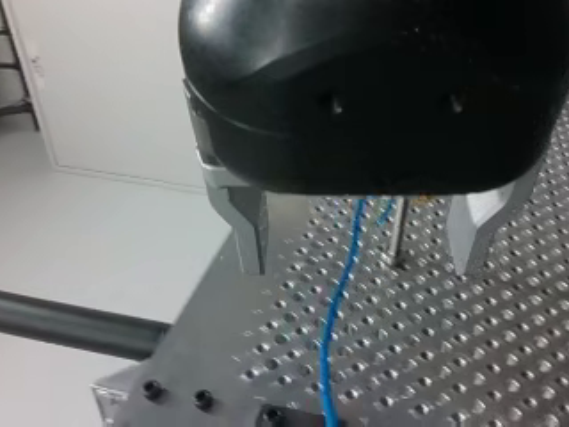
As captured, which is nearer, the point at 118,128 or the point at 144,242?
the point at 144,242

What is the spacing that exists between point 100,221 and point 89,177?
26.4 centimetres

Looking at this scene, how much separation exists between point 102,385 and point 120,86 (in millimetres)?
1379

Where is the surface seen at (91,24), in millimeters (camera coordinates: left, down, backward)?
(512, -504, -1494)

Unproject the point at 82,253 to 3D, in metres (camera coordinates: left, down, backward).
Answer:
(0.546, 0.109, -1.506)

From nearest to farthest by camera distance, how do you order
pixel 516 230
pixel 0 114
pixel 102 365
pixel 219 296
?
pixel 219 296, pixel 516 230, pixel 102 365, pixel 0 114

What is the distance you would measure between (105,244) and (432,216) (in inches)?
49.13

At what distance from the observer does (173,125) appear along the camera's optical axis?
63.47 inches

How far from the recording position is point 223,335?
344 mm

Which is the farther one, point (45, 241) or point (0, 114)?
point (0, 114)

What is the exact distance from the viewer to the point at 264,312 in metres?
0.361

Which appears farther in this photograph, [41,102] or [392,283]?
[41,102]

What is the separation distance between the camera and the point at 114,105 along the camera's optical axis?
1.630 m

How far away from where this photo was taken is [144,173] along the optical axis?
1746 millimetres

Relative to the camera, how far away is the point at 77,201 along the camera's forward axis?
67.04 inches

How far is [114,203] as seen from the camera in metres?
1.688

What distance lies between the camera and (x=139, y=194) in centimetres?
172.8

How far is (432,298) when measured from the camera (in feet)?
1.217

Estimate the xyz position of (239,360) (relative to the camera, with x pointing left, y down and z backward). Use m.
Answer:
(0.027, 0.089, -0.328)

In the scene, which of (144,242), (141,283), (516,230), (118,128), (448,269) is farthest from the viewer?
(118,128)

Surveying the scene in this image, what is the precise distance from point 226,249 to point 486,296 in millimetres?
193

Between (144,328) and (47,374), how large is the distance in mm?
947

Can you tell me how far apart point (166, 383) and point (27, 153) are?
6.066 ft
